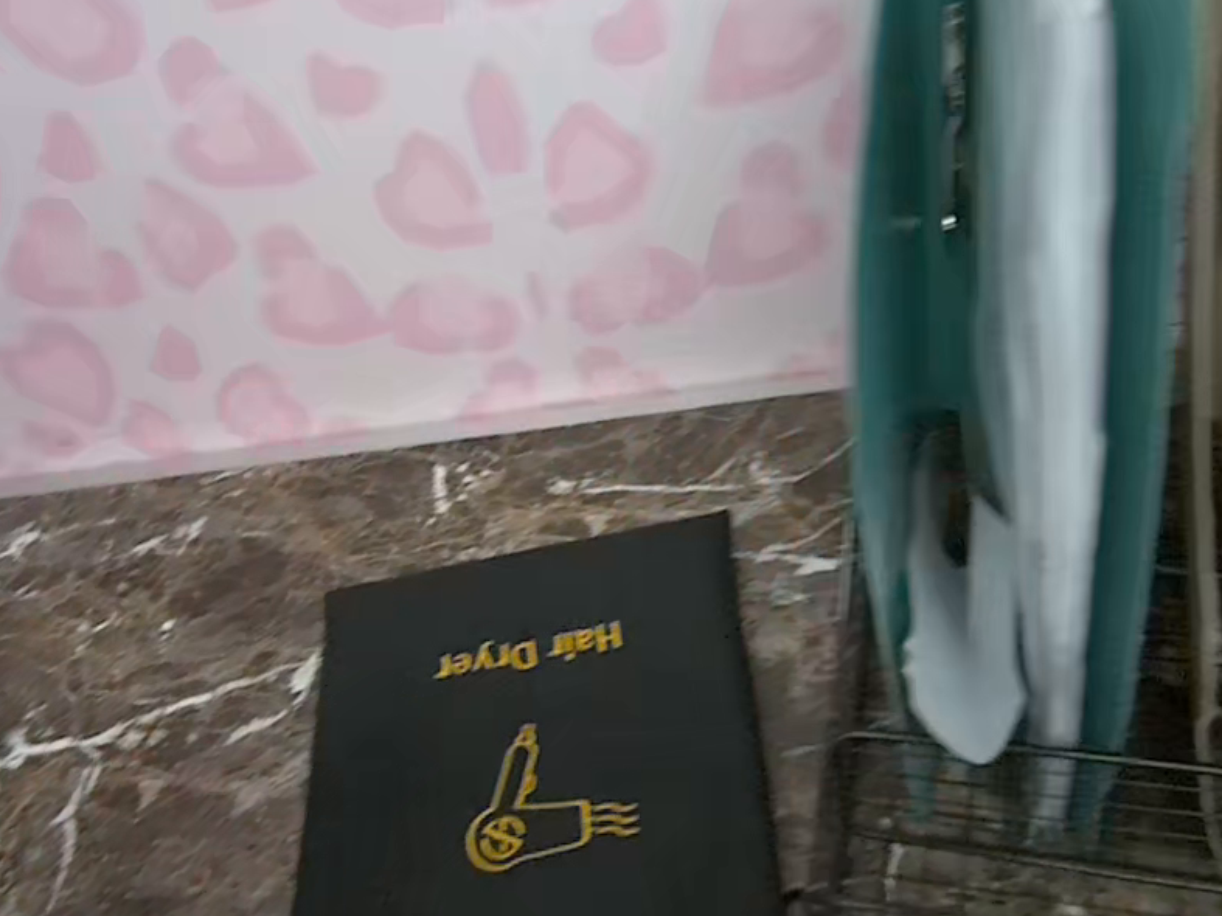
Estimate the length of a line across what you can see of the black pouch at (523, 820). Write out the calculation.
Physical span ≈ 19.8 cm
Opposite edges: (301, 850), (766, 788)
Span in the image = √((766 − 301)² + (850 − 788)²) = 469 px
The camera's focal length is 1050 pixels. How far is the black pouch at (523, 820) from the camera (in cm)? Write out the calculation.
Distance = focal length × physical span ÷ span in the image = 1050 × 19.8 ÷ 469 = 44.3 cm
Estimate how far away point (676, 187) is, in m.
0.55
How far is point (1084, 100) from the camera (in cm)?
19.7
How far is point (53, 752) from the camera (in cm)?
52.3
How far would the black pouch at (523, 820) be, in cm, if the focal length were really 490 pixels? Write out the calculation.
Distance = focal length × physical span ÷ span in the image = 490 × 19.8 ÷ 469 = 20.7 cm
